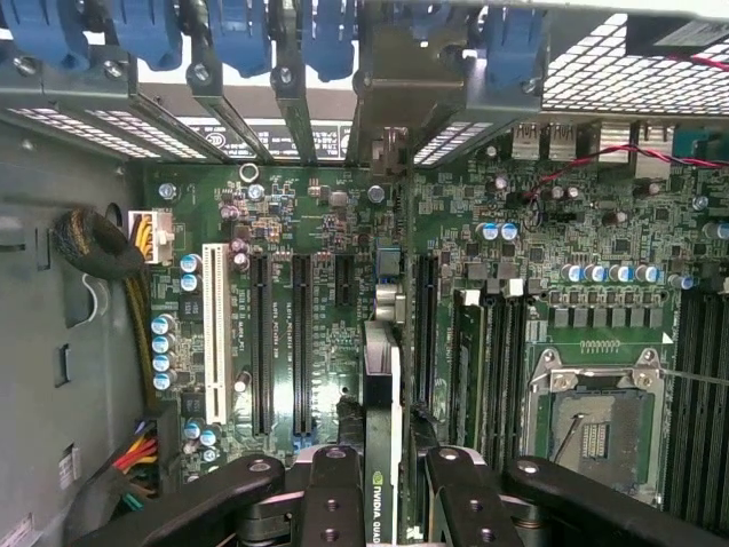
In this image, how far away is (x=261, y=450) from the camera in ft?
0.751

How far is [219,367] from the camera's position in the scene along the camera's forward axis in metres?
0.211

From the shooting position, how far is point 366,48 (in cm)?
10.7

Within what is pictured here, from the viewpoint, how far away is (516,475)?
96 millimetres

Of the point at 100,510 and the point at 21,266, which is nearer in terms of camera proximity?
the point at 21,266

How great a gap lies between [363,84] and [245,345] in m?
0.151

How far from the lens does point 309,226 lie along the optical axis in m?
0.222

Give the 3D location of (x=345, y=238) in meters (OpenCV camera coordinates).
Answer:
(-0.010, -0.017, 0.223)

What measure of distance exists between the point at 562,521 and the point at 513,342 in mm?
147

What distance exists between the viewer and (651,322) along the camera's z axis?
0.233 m

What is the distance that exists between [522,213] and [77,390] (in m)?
0.213

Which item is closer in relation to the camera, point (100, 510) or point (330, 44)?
point (330, 44)

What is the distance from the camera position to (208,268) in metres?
0.208

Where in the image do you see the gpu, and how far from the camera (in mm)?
(382, 378), 131 mm

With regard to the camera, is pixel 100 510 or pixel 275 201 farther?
pixel 275 201

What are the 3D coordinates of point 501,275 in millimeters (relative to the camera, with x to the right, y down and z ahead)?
(69, 1, 226)

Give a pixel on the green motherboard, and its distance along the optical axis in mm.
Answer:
[331, 296], 225 mm

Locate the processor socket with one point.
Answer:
(593, 417)

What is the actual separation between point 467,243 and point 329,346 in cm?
8.7

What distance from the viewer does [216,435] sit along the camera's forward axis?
22.4 centimetres
